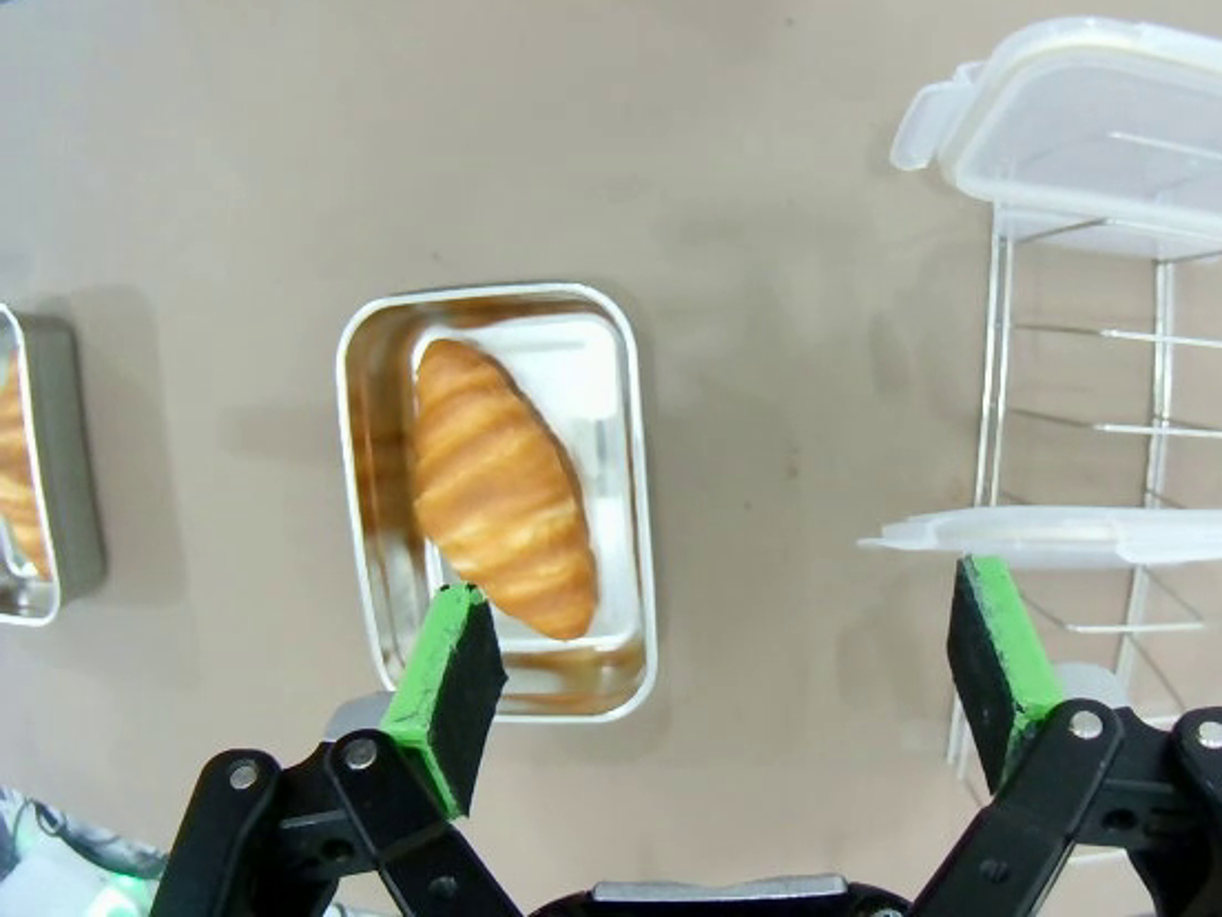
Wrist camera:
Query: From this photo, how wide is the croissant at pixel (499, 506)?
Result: 69 mm
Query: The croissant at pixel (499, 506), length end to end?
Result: 130 mm
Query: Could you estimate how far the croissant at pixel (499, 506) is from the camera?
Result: 327 mm
